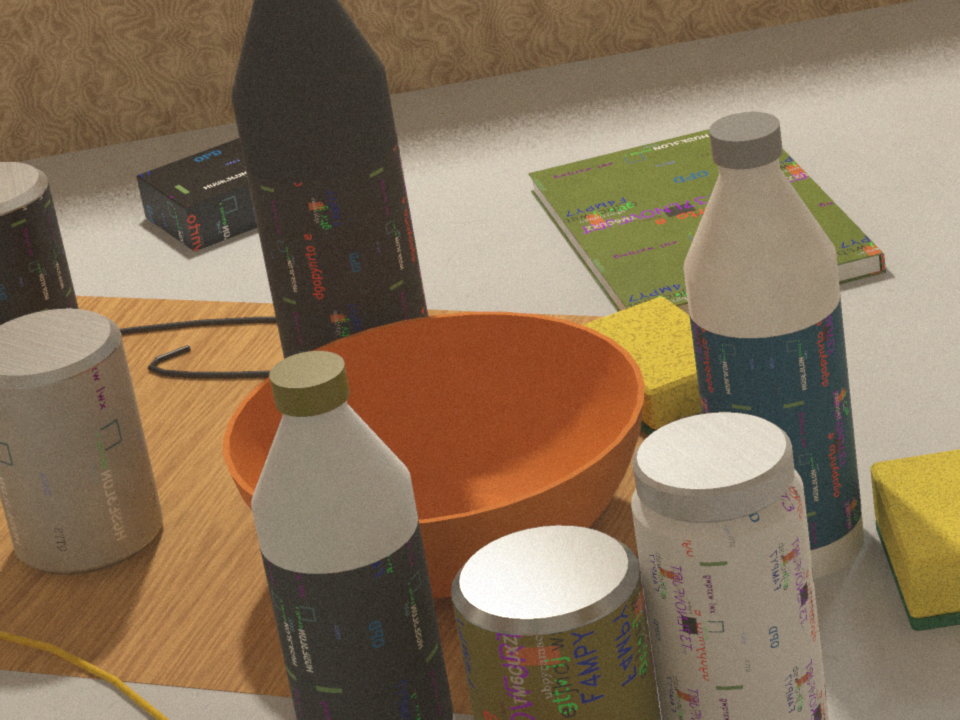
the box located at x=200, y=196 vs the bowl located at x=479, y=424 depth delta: 28 cm
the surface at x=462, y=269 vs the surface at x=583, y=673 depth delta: 52 cm
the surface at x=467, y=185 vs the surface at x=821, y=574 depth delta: 43 cm
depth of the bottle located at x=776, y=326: 123 cm
